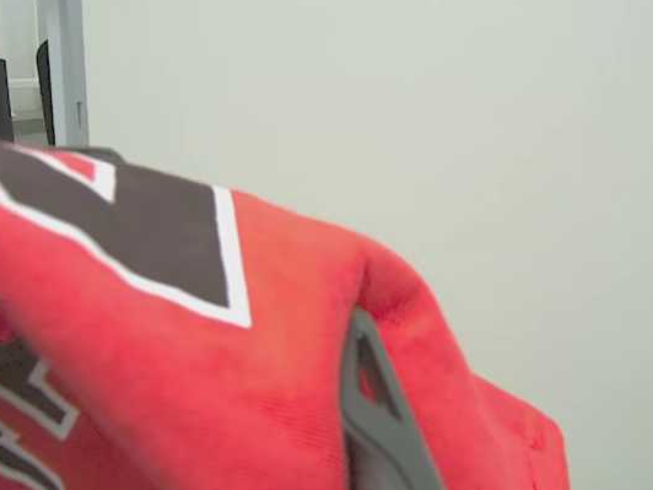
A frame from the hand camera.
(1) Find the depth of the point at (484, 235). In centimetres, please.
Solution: 61 cm
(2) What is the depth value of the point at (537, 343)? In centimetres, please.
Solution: 61 cm
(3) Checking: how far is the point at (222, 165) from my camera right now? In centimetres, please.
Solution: 73 cm
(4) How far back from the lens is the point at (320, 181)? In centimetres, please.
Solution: 67 cm
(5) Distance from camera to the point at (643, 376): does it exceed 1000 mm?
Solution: no
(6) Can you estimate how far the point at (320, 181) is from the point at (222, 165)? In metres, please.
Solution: 0.13 m
